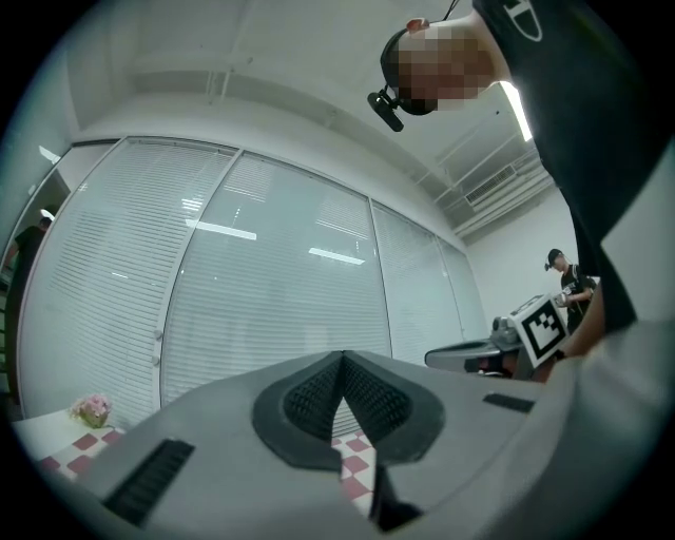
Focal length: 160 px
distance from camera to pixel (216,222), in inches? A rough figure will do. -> 25 in
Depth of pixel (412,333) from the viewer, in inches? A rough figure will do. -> 39 in
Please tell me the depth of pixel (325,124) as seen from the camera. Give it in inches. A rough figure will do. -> 61 in
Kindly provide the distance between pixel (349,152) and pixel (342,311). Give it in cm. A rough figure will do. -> 170 cm
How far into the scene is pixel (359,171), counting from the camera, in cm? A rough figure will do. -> 144 cm
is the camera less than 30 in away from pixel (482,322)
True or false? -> false
